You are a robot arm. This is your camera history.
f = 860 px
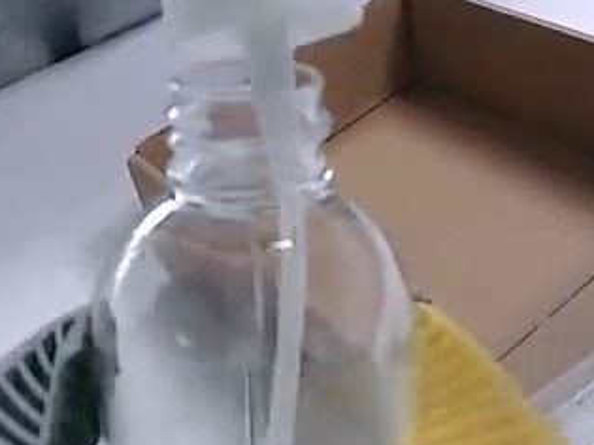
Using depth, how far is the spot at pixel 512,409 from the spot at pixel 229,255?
3.8 centimetres
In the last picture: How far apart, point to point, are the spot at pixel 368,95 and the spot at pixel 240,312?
29.9 centimetres
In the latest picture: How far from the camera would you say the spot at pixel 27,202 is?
38.5 centimetres
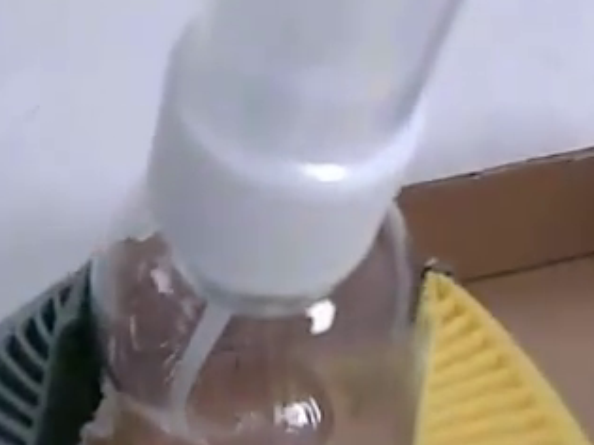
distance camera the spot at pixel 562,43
25.6 centimetres
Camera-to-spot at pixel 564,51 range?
25.5 centimetres
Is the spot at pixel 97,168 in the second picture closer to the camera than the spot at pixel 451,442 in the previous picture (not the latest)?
No
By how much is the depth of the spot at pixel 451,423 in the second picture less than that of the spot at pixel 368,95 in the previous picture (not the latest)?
29.7 centimetres
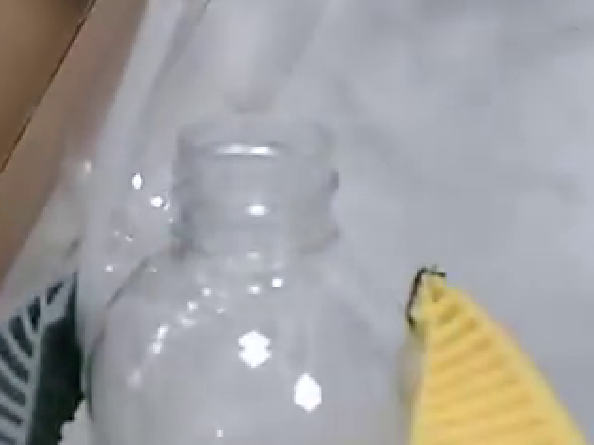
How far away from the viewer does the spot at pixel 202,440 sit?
9.9 centimetres
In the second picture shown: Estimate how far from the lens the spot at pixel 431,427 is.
9.8 centimetres
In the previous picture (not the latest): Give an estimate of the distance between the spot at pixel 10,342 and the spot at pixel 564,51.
19.6 centimetres
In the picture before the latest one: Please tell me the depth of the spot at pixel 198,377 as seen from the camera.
11.4 centimetres
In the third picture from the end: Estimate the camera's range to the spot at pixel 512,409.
10.8 centimetres
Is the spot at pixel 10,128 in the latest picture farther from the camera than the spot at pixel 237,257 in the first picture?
Yes
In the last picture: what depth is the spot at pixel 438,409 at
9.9 centimetres
